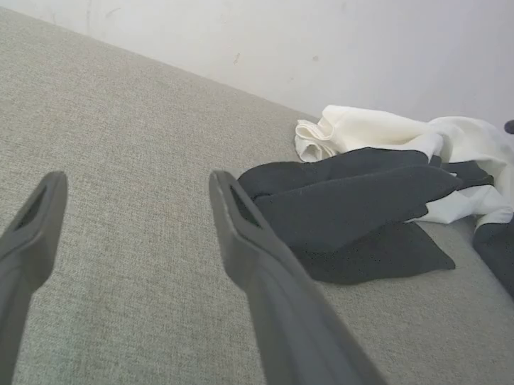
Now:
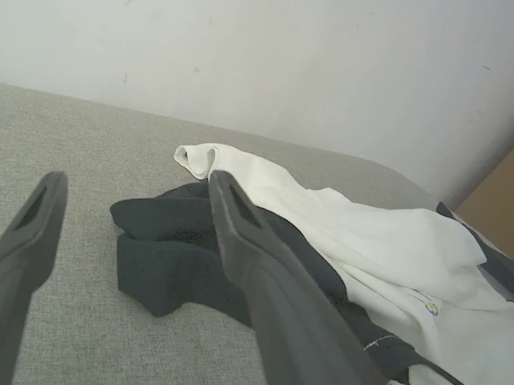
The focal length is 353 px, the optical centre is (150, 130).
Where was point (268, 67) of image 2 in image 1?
[398, 66]
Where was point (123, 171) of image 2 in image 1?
[244, 151]
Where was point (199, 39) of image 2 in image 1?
[325, 25]
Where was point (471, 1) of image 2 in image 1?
out of view
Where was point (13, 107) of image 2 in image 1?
[136, 71]
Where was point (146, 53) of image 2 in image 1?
[264, 34]
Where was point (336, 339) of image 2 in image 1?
on the gripper
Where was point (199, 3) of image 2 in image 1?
out of view
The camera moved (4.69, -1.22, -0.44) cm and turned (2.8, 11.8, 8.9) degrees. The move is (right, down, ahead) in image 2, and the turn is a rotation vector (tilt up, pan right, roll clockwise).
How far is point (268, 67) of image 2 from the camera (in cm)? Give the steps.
In image 1: (398, 66)
Lens distortion: too large to triangulate
Estimated depth ≈ 66.4 cm
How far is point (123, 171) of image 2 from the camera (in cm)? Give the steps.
In image 1: (244, 151)
Lens distortion: small
With the camera's turn undone = (244, 151) rotated by (-2.8, -11.8, -8.9) degrees = (173, 159)
Disparity in x = 173 - 123 = 50 px
Pixels from centre = 173 - 150 = 23 px
Depth = (focal length × move right - pixels from centre × move ahead) / disparity = (353 × 4.69 - 23 × (-0.44)) / 50 = (1655.57 - (-10.12)) / 50 = 1665.69 / 50 = 33.3 cm
